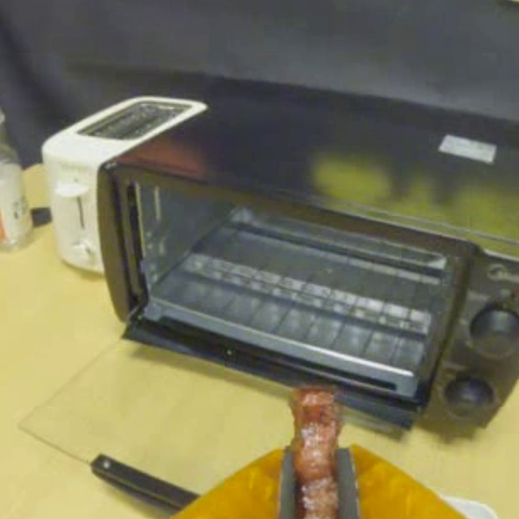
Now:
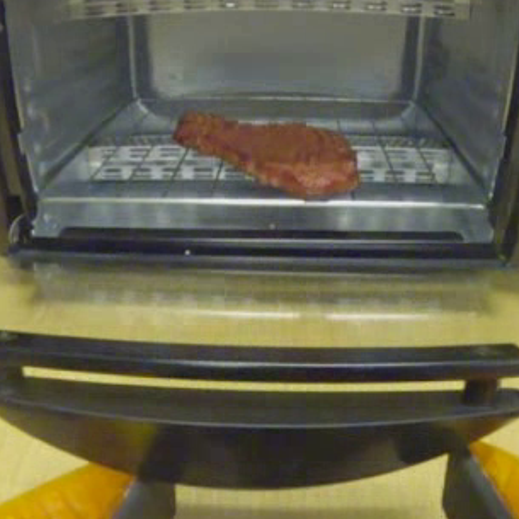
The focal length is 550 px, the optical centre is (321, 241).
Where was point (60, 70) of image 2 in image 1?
[174, 211]
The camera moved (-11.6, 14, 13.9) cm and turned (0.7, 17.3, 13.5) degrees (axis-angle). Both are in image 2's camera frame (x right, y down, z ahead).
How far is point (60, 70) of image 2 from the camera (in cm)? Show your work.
Same point in image 1: (174, 211)
Lens distortion: too large to triangulate
Depth by eye: about 28.2 cm
